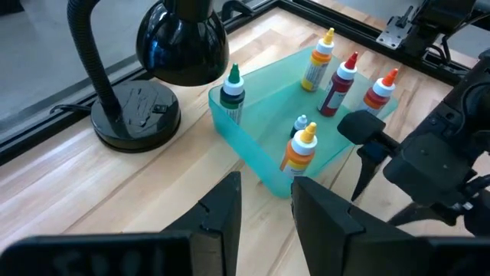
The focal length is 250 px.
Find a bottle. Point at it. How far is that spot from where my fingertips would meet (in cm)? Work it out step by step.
Where the fingertips would meet: pixel (270, 183), depth ≈ 11.0 cm
Bottle: pixel (341, 83), depth ≈ 39.2 cm
Ahead = object depth − fingertip depth = 39.2 − 11.0 = 28.2 cm
Right of the fingertips ≈ 13.9 cm
Down from the fingertips ≈ -11.0 cm
Straight-line distance = √(ahead² + right² + down²) = √(28.2² + 13.9² + (-11.0)²) = 33.3 cm
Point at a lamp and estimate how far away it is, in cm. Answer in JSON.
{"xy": [181, 42], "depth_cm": 29.3}
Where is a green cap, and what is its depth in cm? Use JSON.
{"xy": [233, 77], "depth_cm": 32.8}
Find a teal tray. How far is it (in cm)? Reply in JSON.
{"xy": [278, 100], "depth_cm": 45.3}
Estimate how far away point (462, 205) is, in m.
0.236
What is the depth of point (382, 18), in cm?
71.0
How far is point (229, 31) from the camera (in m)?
0.566
